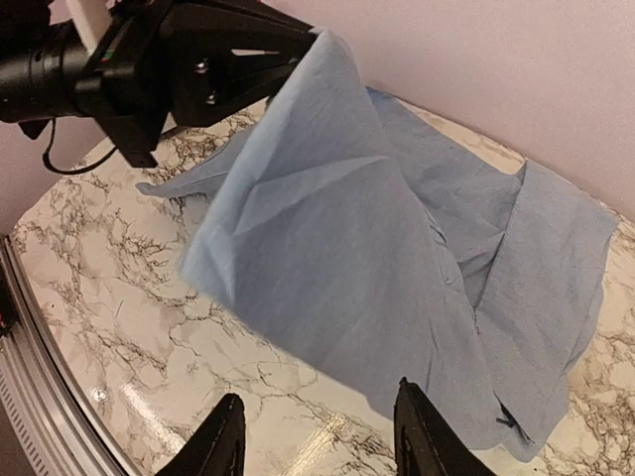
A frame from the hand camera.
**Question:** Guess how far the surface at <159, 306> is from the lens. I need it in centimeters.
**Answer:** 42.1 cm

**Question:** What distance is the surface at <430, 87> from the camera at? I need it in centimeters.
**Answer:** 53.3 cm

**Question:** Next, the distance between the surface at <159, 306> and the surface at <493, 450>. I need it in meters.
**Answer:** 0.442 m

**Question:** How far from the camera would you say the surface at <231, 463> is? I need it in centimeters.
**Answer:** 7.6 cm

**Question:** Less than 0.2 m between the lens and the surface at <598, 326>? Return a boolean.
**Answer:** false

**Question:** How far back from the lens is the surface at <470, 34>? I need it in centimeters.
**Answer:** 40.9 cm

